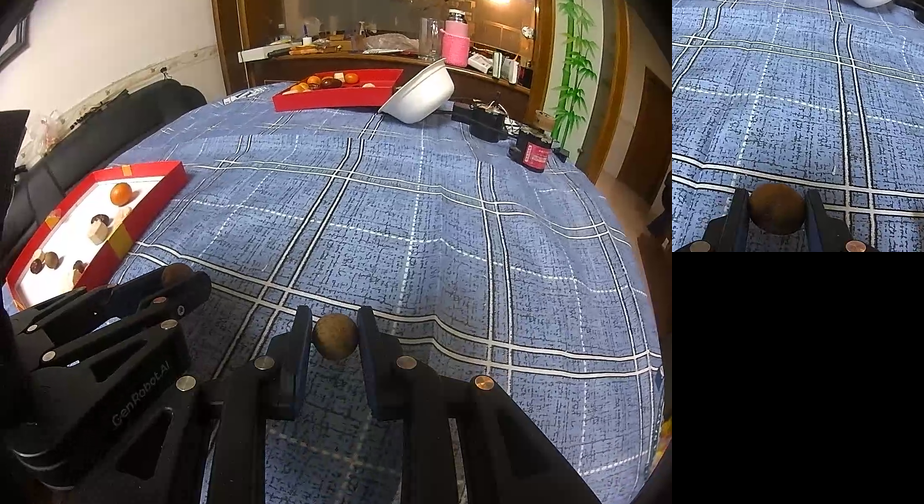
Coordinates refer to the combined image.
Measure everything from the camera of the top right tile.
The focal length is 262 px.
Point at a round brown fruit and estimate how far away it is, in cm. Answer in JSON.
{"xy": [777, 212], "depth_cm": 10.6}
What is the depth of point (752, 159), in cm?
16.5
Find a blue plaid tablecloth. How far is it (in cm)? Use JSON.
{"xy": [778, 84], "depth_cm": 21.8}
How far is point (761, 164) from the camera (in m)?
0.163
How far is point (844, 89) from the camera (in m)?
0.224
